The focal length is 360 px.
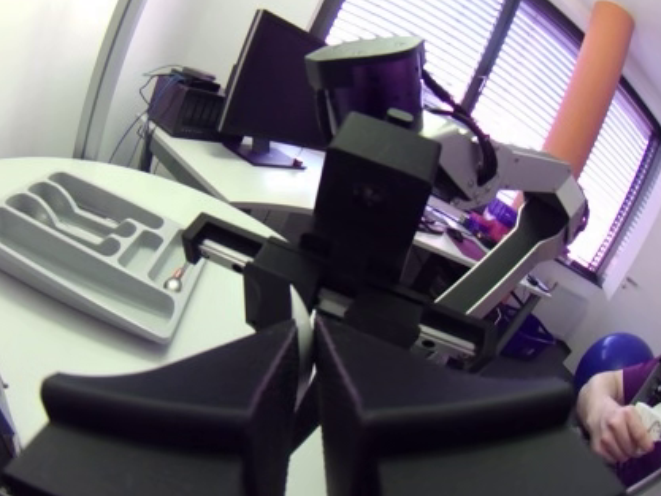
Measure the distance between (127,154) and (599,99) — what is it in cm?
264.9

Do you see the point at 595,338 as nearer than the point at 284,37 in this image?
No

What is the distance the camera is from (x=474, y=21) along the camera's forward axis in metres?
1.984

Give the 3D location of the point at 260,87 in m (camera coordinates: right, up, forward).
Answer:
(-0.237, 0.554, 1.141)

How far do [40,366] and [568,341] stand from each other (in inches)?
160.97

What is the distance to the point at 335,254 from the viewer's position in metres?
0.160

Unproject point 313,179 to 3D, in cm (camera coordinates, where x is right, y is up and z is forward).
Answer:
(-7.2, 28.7, 149.5)

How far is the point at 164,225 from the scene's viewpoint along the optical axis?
591 mm

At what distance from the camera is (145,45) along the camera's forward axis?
1.235 m

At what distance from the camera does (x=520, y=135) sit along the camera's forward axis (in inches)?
91.93

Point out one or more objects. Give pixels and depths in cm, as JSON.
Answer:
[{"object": "organizer", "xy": [87, 236], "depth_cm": 48.6}]

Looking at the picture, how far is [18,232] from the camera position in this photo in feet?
1.290

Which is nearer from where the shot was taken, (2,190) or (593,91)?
(2,190)

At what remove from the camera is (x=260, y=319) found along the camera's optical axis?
5.77 inches

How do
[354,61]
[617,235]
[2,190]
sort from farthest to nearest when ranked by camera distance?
[617,235], [2,190], [354,61]

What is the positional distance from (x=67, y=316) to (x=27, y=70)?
0.731m

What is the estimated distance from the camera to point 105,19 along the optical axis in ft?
2.697

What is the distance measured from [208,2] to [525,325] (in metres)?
3.159
